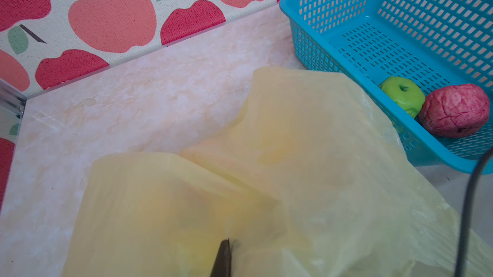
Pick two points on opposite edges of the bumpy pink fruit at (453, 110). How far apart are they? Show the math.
True size ≈ 6.6 cm
Opposite edges: (450, 86), (457, 137)
Size in pixels = √((457 − 450)² + (137 − 86)²) = 51 px
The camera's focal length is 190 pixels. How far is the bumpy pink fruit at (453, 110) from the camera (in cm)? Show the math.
Distance from the camera = focal length × true size ÷ size in pixels = 190 × 6.6 ÷ 51 = 24.6 cm
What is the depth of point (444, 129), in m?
0.257
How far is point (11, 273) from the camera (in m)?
0.309
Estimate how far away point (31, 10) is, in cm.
39.3
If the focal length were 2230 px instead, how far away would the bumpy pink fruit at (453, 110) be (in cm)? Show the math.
Distance from the camera = focal length × true size ÷ size in pixels = 2230 × 6.6 ÷ 51 = 288.6 cm
